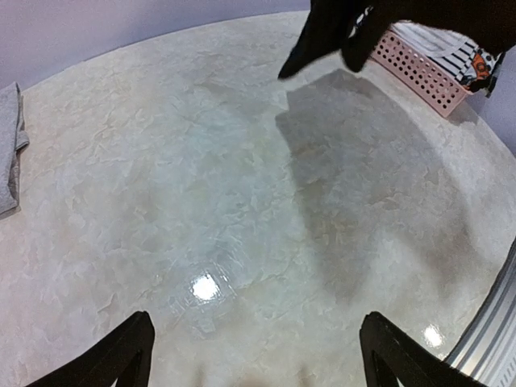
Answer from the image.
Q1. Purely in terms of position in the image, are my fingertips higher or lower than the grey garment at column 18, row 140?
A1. In the image, the fingertips appear lower than the grey garment at column 18, row 140.

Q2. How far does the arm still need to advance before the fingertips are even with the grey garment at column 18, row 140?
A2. Only counting the approach direction, the grey garment at column 18, row 140 is forward of the fingertip plane by 23.3 cm.

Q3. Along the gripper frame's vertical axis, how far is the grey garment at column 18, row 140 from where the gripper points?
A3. To bring the jaws onto the grey garment at column 18, row 140 vertically in the wrist view, the gripper should travel 2.8 cm up.

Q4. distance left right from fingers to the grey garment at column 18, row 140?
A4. The off-center distance of the grey garment at column 18, row 140 from the gripper centerline is 34.9 cm left.

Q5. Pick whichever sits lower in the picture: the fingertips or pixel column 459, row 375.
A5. In the picture, pixel column 459, row 375 appears lower than the fingertips.

